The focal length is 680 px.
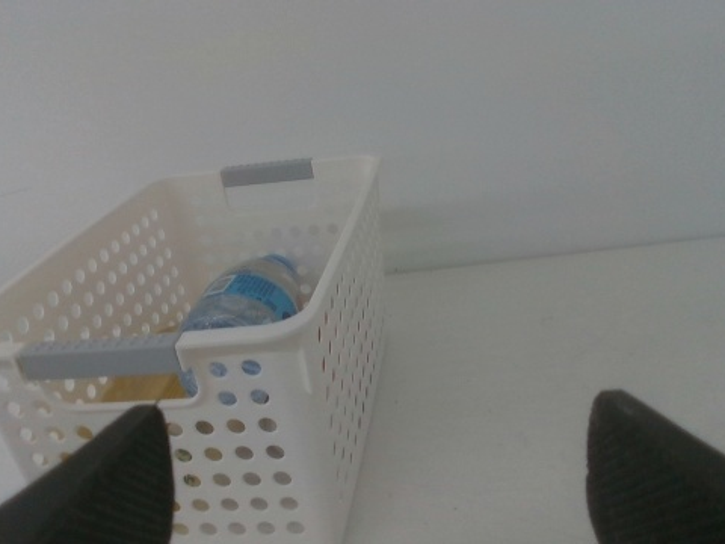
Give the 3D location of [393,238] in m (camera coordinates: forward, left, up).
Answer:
(0.655, -0.030, 0.033)

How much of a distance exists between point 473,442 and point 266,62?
1.172 ft

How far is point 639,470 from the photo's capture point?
0.325 ft

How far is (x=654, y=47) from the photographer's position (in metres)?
0.568

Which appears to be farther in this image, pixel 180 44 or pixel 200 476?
pixel 180 44

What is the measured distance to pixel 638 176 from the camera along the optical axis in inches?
24.33

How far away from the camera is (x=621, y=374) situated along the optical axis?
18.25 inches

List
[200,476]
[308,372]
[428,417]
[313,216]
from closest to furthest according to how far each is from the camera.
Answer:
[308,372] < [200,476] < [428,417] < [313,216]

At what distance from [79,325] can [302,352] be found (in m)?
0.207

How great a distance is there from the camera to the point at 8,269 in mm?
680

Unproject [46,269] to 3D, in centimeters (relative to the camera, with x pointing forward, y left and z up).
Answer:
(39.2, 18.1, 0.1)

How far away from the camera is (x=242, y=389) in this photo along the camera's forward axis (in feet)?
0.945

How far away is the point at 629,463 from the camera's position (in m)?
0.102

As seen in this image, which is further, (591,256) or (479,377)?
(591,256)

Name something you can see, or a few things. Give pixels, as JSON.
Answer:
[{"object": "water bottle", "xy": [245, 292]}]

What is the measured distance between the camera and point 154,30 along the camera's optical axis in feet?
1.872

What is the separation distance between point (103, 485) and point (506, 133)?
56.0 centimetres

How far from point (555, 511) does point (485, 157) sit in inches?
13.44
